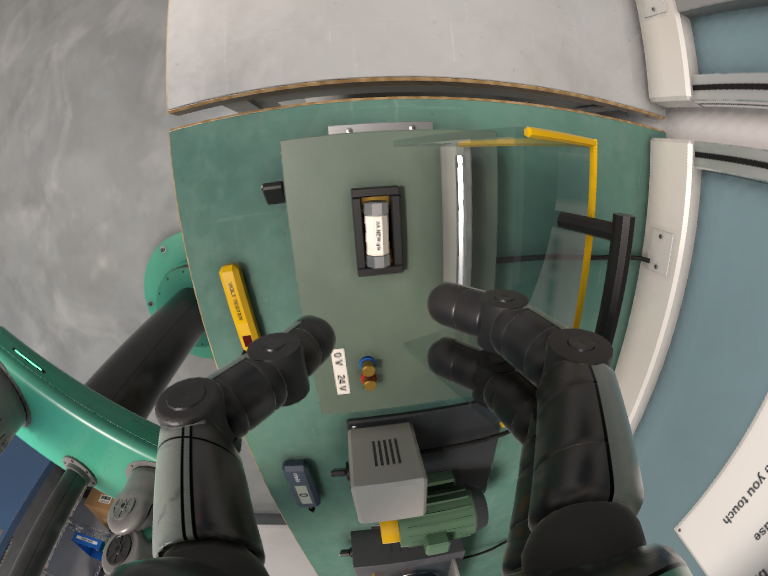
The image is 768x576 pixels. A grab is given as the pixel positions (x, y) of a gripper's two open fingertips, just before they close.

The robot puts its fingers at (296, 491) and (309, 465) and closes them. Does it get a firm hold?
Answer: No

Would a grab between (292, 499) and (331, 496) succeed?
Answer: No

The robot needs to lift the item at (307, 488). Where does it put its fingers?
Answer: [[279, 480], [326, 477]]

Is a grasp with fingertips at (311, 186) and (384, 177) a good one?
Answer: No

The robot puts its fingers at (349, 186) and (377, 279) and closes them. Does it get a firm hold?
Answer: Yes

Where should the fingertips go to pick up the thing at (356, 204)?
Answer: [[341, 234], [412, 228]]

